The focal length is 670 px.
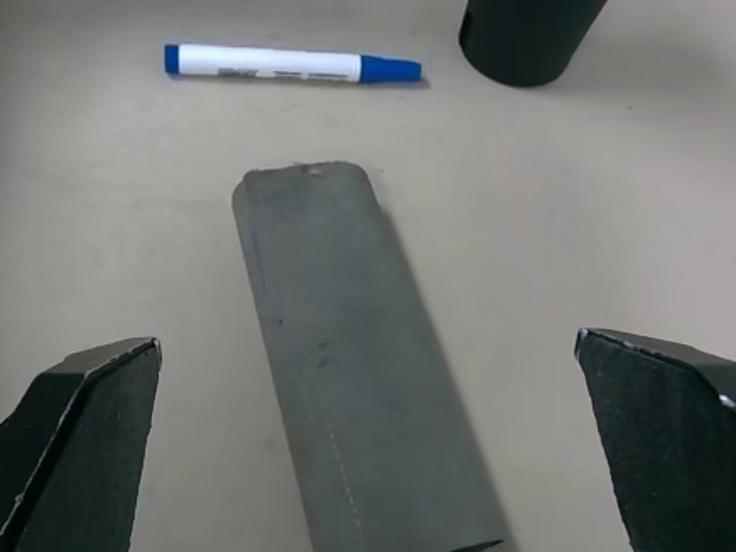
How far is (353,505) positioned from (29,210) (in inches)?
6.64

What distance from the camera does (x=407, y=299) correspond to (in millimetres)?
252

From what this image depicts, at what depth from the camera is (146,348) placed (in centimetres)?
9.8

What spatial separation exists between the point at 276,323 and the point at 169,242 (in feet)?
0.185

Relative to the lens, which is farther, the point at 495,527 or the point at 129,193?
the point at 129,193

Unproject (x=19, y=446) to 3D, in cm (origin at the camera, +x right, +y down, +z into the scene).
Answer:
(-3.6, 1.8, 6.4)

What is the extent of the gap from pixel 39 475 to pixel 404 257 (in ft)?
0.682

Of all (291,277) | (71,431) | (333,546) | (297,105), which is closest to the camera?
(71,431)

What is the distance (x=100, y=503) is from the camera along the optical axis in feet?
0.246

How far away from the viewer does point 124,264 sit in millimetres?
248

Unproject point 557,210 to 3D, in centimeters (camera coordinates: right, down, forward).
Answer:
(8.1, -2.8, 29.7)

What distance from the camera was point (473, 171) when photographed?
301 mm

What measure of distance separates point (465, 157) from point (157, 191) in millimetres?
136

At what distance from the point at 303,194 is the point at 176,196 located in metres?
0.052

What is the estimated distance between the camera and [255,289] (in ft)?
0.815

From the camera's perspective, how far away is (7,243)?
243 millimetres

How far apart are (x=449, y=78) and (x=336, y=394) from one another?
17.8 centimetres

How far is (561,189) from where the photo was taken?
0.998 ft

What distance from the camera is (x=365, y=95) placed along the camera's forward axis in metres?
0.318

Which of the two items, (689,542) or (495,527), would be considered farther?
(495,527)

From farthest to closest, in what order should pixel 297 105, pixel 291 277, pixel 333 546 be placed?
pixel 297 105 > pixel 291 277 > pixel 333 546

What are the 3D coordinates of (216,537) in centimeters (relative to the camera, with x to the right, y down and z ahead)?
(-4.7, 8.2, 20.3)

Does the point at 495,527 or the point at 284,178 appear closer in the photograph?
the point at 495,527
